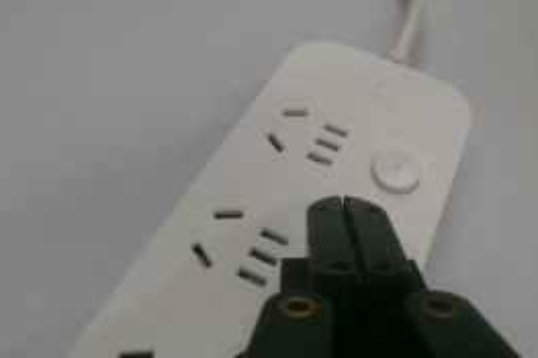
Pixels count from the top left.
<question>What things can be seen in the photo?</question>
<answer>A white power strip with a cord, and a dark gripper.</answer>
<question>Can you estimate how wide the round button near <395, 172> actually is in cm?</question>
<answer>1.4</answer>
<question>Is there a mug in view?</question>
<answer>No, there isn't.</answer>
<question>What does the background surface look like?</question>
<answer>It is a plain, smooth, light grey surface.</answer>
